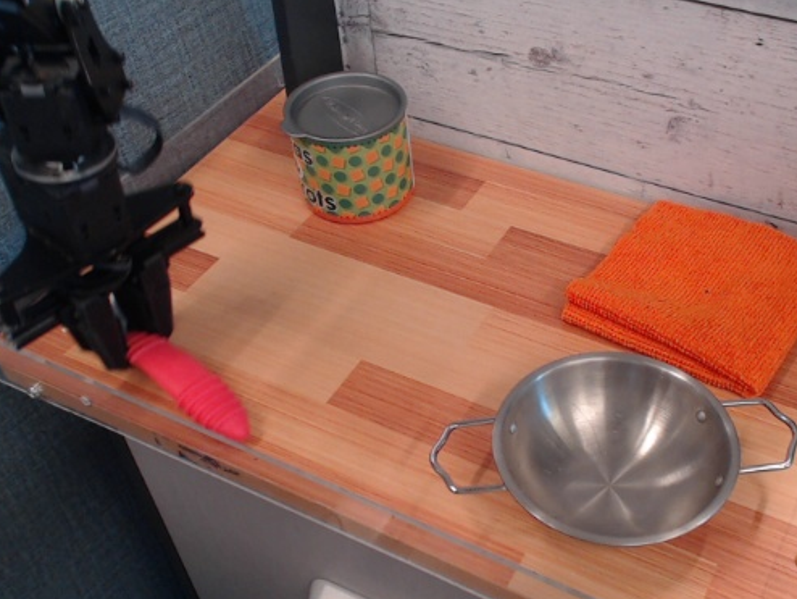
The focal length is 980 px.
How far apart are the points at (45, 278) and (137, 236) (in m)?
0.050
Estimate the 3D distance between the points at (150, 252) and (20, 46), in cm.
11.6
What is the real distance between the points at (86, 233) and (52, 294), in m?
0.037
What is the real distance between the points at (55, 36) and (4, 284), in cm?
11.5
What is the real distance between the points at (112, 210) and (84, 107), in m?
0.050
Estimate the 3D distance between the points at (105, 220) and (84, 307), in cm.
3.9
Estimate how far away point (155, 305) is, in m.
0.456
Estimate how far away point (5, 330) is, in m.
0.411
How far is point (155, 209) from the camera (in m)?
0.443
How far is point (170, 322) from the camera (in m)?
0.470
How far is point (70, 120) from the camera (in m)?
0.375
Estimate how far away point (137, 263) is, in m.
0.443
